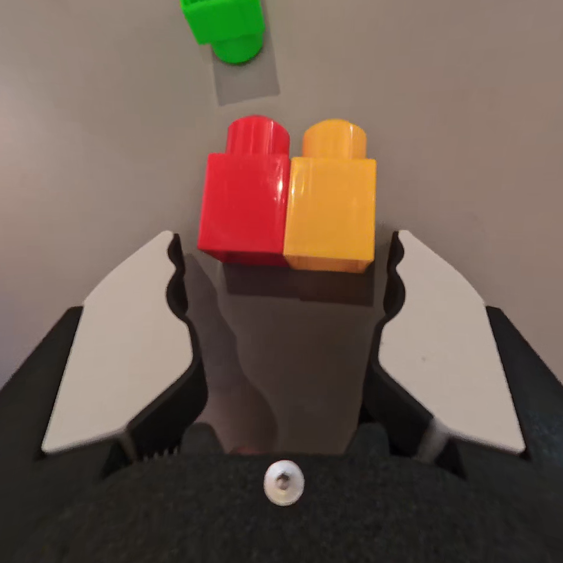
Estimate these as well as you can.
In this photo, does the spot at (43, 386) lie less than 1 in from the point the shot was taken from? No
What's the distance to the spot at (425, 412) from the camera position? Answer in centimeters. 6 cm
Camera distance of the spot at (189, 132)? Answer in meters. 0.16 m
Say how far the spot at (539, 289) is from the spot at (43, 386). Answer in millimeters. 166 mm
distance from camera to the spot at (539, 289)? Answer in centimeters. 13 cm
